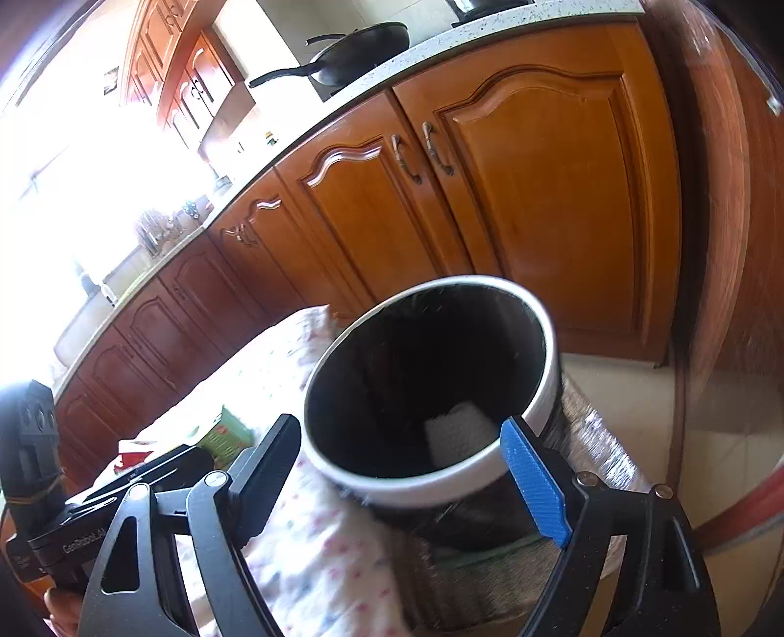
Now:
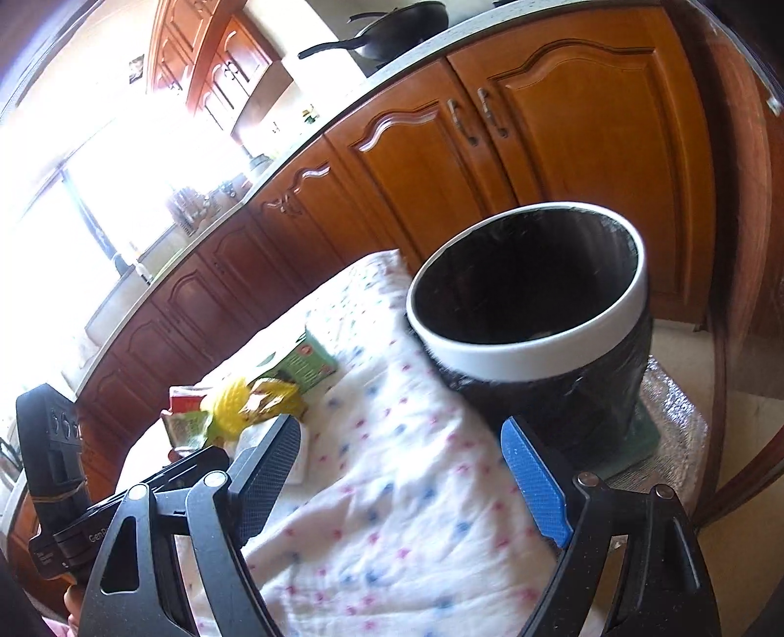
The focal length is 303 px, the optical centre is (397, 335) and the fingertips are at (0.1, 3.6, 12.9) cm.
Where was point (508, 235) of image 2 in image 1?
[422, 311]
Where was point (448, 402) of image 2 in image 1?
[332, 505]
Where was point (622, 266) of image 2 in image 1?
[538, 353]
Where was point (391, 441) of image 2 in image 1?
[283, 533]
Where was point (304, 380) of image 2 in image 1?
[224, 454]
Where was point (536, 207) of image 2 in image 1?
[453, 281]
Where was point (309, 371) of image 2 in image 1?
[228, 447]
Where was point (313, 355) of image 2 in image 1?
[229, 435]
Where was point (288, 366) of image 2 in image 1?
[209, 443]
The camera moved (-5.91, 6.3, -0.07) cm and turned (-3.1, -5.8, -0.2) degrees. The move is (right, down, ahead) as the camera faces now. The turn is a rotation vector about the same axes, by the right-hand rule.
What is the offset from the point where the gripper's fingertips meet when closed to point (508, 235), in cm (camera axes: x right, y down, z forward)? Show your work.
In image 1: (422, 311)
Lens distortion: too large to triangulate
Estimated depth ≈ 27.7 cm
Right of the camera ≈ 11.1 cm
Down from the camera ≈ -10.0 cm
Offset = (right, down, depth) - fingertips = (11.1, -10.0, 27.7) - (0.1, 3.6, 12.9) = (11.0, -13.6, 14.8) cm
Between the fingers? no
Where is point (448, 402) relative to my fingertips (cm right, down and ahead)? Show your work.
In image 1: (332, 505)
Lens distortion: too large to triangulate
Estimated depth ≈ 19.0 cm
Right of the camera = (x - centre x) * depth / focal length = (448 - 397) * 19.0 / 303 = 3.2 cm
Down from the camera = (y - centre y) * depth / focal length = (402 - 335) * 19.0 / 303 = 4.2 cm
Offset = (right, down, depth) - fingertips = (3.2, 4.2, 19.0) - (0.1, 3.6, 12.9) = (3.1, 0.6, 6.1) cm
Between the fingers? no
